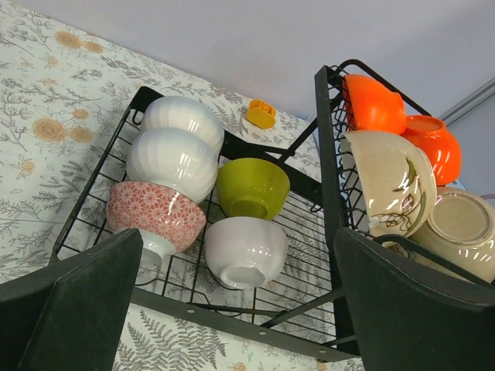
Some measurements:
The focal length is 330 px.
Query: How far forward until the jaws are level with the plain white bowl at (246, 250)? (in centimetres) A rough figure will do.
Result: About 11 cm, forward only.
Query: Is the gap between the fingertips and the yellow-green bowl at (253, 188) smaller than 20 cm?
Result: no
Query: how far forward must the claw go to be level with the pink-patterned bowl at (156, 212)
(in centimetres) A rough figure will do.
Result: About 12 cm.
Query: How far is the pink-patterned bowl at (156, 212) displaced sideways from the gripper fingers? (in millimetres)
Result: About 88 mm to the left, I think.
